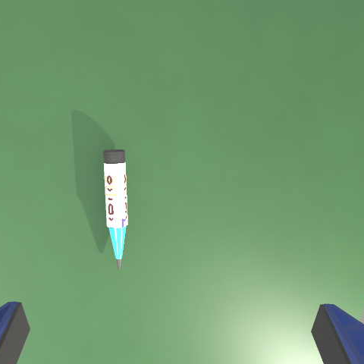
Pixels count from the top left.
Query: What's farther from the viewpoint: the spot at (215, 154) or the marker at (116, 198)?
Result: the spot at (215, 154)
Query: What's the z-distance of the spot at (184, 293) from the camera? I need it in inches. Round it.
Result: approx. 14 in
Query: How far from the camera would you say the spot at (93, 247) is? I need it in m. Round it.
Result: approx. 0.30 m
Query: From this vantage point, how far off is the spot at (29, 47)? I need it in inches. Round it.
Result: approx. 10 in
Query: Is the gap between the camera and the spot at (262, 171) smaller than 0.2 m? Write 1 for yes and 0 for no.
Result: 0
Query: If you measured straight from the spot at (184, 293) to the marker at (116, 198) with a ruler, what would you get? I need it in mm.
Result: approx. 130 mm
